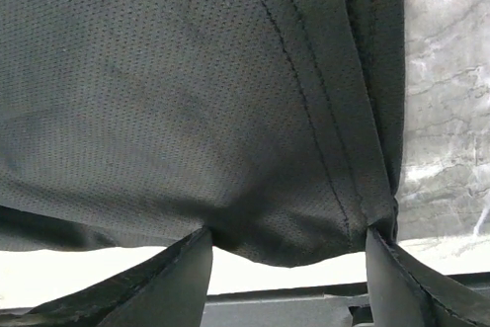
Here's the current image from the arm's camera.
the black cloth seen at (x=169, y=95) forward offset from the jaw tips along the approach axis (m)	0.013
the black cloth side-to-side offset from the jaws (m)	left 0.034
